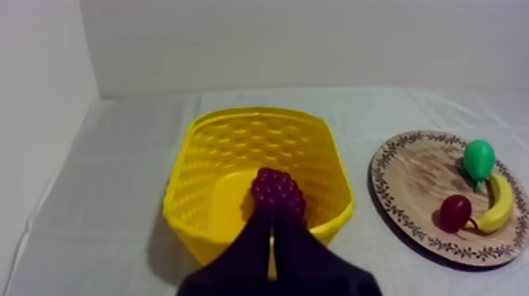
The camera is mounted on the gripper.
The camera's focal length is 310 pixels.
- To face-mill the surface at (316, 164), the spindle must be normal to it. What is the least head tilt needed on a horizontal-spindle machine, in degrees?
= 15
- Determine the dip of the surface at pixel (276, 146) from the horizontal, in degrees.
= 81
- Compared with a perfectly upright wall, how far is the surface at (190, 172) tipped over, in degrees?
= 13
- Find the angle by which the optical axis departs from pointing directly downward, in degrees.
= 52
